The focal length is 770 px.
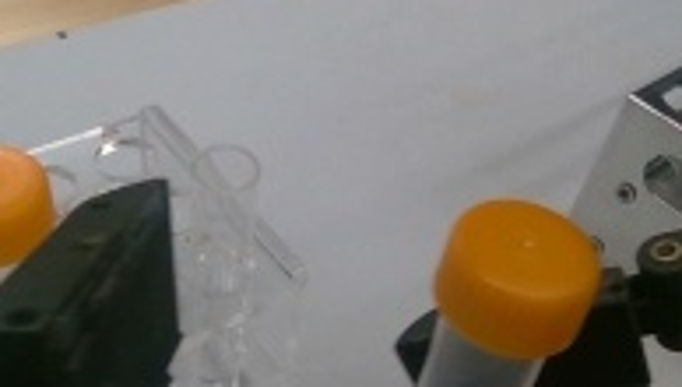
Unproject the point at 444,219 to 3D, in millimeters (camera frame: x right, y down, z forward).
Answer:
(44, 11, 320)

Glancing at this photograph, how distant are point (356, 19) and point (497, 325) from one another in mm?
349

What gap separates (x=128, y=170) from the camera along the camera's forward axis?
21.4cm

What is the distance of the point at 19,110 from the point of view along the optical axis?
0.333 m

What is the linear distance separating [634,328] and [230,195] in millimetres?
86

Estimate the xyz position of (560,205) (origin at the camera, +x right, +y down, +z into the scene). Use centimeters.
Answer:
(9.7, 0.6, 33.7)

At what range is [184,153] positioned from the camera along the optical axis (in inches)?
8.49

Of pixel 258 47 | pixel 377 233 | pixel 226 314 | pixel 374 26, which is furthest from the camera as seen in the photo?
pixel 374 26

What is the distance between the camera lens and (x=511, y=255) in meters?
0.100

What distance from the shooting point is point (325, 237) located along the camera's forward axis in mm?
303

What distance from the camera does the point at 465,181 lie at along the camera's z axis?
34.0cm

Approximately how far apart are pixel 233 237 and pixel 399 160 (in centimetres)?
16.2

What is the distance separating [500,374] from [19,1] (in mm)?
404

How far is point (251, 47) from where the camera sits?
39.2 cm

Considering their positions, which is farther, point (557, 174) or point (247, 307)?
point (557, 174)

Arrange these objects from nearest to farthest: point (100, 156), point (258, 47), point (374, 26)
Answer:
1. point (100, 156)
2. point (258, 47)
3. point (374, 26)

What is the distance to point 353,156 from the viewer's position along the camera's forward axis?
1.120ft

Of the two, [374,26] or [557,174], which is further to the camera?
[374,26]

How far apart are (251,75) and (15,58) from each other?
0.359ft

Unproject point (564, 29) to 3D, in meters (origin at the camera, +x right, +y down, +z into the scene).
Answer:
(0.132, -0.096, 0.452)

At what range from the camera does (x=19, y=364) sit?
69 millimetres

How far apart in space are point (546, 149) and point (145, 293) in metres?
0.302

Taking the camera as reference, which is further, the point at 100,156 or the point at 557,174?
the point at 557,174
